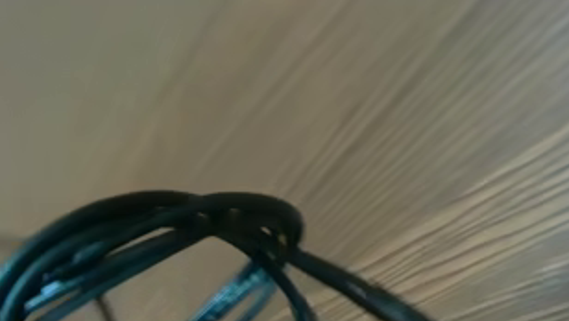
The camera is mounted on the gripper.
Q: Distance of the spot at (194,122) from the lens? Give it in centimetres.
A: 72.6 centimetres
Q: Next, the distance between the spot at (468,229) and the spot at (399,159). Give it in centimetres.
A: 8.3 centimetres
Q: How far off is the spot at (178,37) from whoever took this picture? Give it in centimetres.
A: 74.7 centimetres
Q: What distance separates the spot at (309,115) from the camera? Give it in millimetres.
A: 541 millimetres
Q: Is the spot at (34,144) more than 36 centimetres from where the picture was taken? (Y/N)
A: Y
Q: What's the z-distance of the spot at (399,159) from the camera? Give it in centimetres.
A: 44.1 centimetres
